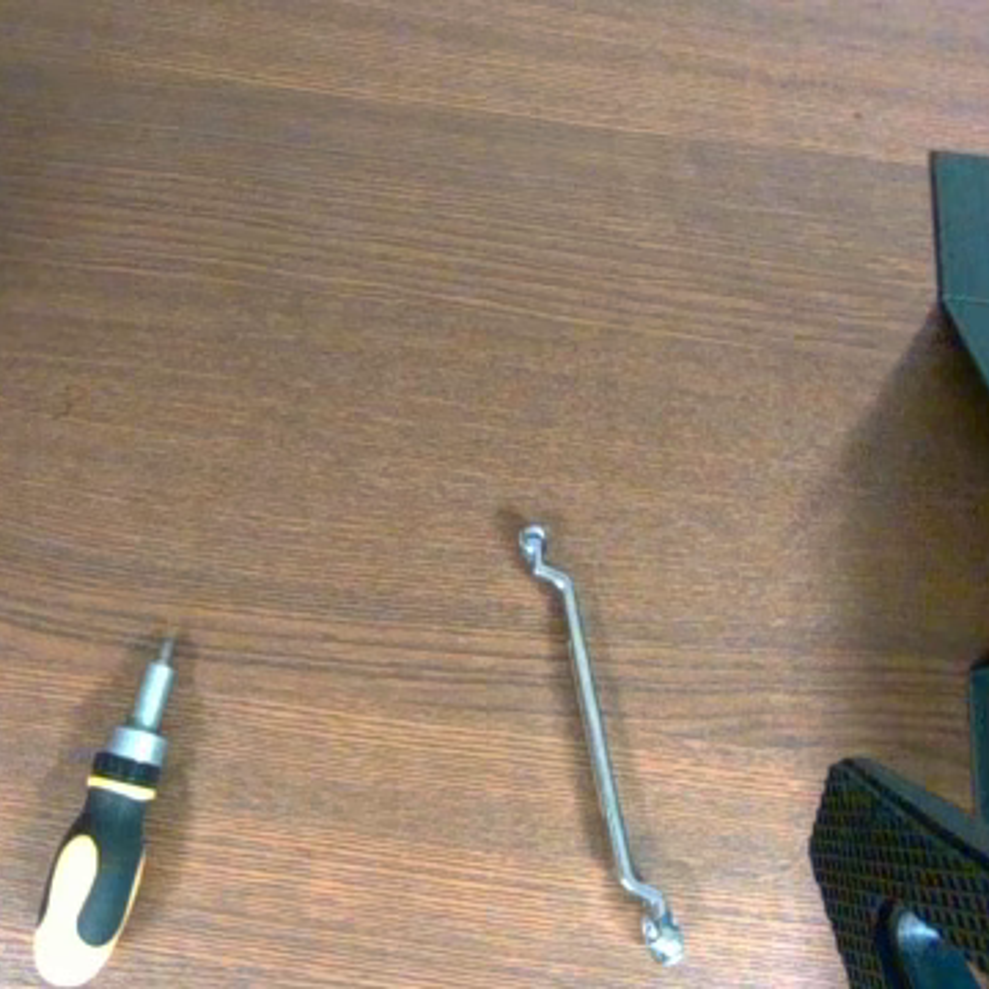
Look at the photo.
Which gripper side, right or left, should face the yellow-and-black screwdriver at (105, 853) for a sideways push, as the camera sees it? left
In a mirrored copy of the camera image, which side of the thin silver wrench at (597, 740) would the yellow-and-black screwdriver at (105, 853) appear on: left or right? right
